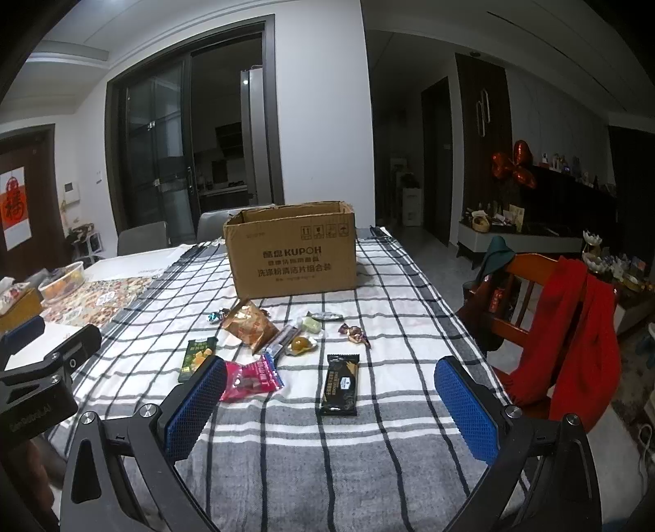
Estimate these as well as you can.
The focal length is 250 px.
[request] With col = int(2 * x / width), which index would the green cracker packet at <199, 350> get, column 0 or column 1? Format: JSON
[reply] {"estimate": "column 0"}
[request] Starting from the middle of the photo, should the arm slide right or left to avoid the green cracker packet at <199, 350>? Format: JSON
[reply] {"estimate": "right"}
